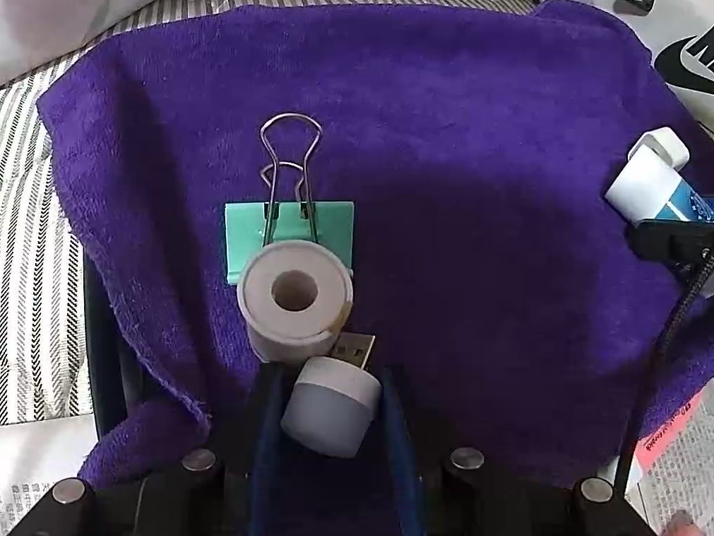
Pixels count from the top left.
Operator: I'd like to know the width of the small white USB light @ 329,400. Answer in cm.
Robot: around 2.2 cm
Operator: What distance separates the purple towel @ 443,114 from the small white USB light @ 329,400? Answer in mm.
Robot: around 151 mm
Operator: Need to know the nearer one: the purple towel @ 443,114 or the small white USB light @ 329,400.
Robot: the small white USB light
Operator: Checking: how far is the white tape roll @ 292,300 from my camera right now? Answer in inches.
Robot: around 4.6 in
